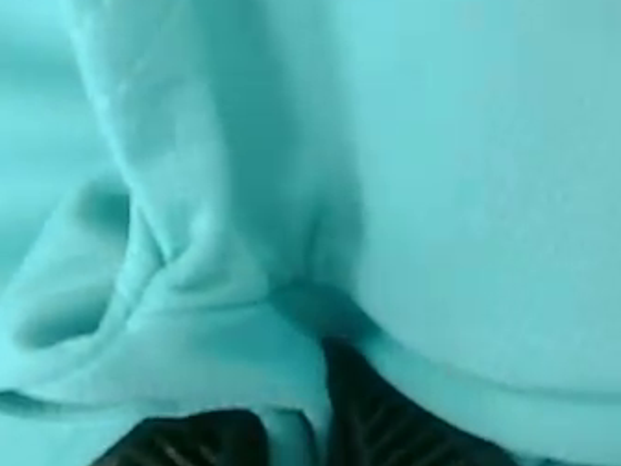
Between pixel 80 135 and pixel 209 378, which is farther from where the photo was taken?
pixel 80 135

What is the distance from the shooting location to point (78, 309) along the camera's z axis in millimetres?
129

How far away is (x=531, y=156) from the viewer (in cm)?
12.0

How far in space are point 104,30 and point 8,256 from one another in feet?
0.138

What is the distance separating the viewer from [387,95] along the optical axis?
0.421ft

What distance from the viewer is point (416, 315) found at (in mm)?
126

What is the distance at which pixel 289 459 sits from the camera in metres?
0.120

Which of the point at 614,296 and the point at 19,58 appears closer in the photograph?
the point at 614,296

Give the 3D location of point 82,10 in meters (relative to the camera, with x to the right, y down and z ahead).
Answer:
(-0.034, -0.033, 0.129)

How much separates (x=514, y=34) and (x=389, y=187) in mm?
29

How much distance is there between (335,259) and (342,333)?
0.012 metres

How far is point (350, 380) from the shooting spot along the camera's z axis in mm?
122

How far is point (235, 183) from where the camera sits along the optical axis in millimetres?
130

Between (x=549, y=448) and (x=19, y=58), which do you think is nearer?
(x=549, y=448)

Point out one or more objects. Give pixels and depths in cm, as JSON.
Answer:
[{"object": "teal shirt", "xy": [514, 158], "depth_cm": 12.1}]

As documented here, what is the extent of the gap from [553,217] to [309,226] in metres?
0.038

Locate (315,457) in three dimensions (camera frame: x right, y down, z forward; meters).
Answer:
(0.001, 0.033, 0.122)

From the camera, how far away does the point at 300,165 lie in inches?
5.24
